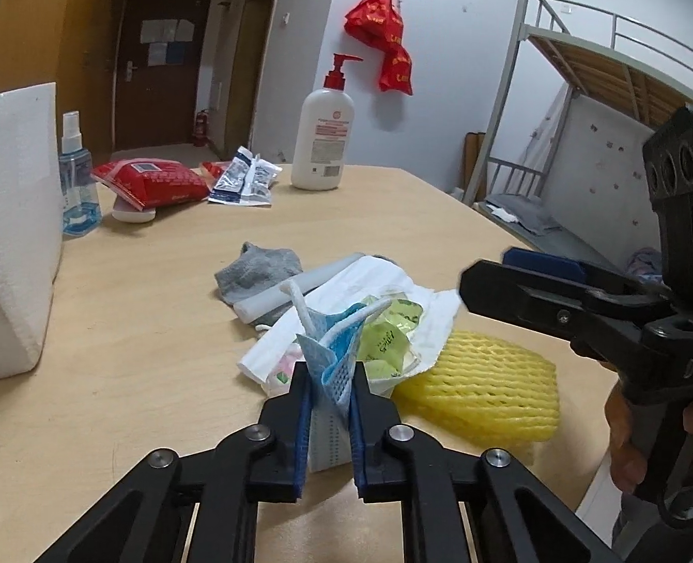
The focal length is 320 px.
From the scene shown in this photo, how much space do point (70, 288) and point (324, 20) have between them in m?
1.666

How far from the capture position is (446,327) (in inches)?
6.99

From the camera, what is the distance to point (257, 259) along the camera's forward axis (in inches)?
9.19

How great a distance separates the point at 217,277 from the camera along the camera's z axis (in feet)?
0.700

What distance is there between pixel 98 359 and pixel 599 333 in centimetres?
23.8

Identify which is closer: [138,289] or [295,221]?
[138,289]

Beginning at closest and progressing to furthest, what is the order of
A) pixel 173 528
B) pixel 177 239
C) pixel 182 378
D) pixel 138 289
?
1. pixel 173 528
2. pixel 182 378
3. pixel 138 289
4. pixel 177 239

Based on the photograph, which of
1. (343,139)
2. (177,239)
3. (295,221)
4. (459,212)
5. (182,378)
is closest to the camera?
(182,378)

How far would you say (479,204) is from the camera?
5.112ft

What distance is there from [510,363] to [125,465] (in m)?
0.222

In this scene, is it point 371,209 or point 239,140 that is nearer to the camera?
point 371,209

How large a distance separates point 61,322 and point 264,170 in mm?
321

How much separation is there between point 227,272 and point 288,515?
0.164 metres

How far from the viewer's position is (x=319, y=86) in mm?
1402

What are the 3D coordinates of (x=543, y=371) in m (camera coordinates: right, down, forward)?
(0.127, 0.056, 0.170)

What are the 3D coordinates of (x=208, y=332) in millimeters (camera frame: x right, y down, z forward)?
(-89, 33, 190)

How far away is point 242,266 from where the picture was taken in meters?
0.223

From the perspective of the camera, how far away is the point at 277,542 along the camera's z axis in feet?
0.326

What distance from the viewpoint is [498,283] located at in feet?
0.318

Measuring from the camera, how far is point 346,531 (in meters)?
0.110

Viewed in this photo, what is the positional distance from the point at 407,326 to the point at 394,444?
9.7 centimetres

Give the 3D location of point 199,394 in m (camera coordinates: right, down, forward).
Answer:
(-0.079, 0.061, 0.151)

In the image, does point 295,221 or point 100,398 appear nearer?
point 100,398
